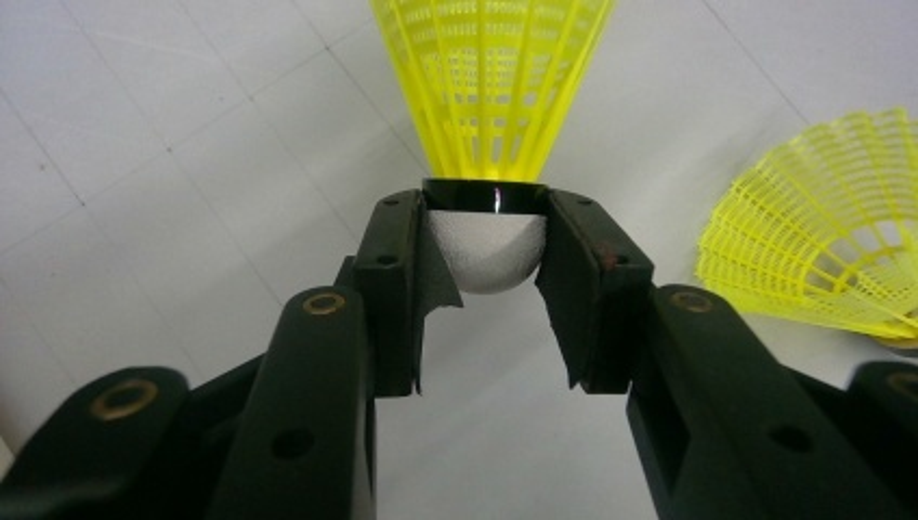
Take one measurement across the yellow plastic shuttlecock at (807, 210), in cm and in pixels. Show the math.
Actual size ≈ 5.7 cm
Edges: (807, 131), (807, 321)
Apparent size = 321 - 131 = 190 px
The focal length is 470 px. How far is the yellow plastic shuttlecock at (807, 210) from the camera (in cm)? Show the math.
Depth = focal length × actual size / apparent size = 470 × 5.7 / 190 = 14.1 cm
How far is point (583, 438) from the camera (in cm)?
14.5
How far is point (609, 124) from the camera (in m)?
0.160
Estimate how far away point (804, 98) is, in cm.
16.7
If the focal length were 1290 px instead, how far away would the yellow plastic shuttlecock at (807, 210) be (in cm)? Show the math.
Depth = focal length × actual size / apparent size = 1290 × 5.7 / 190 = 38.7 cm
